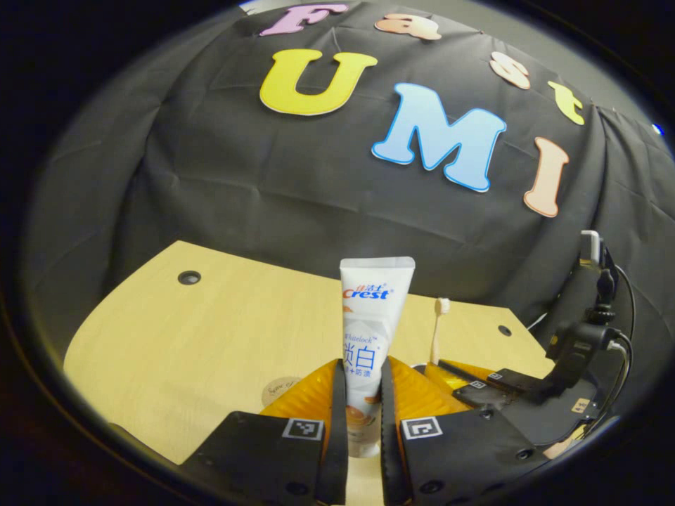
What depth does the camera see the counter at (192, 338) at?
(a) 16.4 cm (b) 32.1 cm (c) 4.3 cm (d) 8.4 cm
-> (b)
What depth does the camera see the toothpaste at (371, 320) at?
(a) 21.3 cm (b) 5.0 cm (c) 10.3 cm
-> (c)
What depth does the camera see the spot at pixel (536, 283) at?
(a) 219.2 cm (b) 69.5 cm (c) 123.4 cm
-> (b)
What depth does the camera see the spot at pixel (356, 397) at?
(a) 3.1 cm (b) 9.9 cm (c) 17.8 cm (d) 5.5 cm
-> (b)
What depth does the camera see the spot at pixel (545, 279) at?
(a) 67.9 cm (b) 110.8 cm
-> (a)
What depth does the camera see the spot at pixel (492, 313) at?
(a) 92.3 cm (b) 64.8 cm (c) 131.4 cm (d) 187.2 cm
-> (b)
